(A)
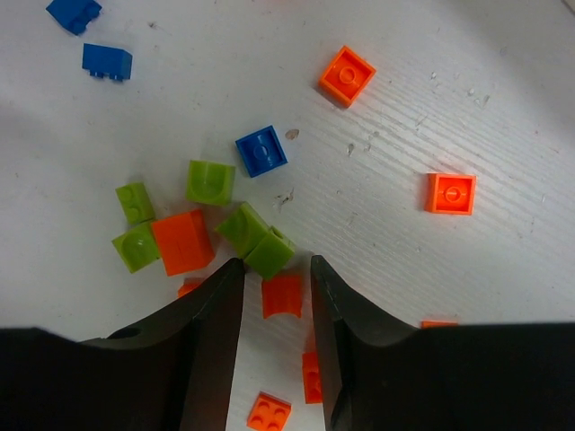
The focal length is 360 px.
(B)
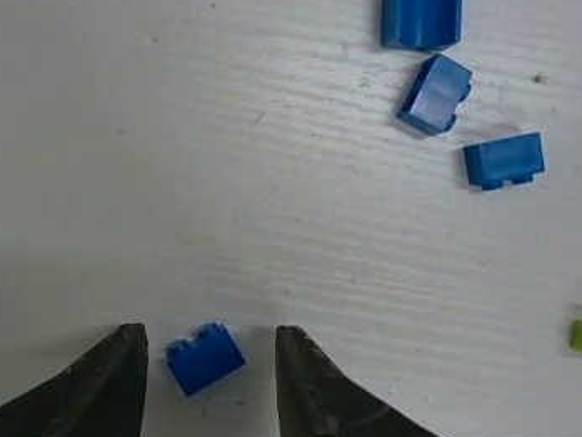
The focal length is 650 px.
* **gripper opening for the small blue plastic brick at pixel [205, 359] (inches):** 0.7
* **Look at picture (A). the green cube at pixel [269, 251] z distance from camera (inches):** 5.5
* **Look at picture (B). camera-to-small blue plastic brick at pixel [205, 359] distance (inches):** 5.8
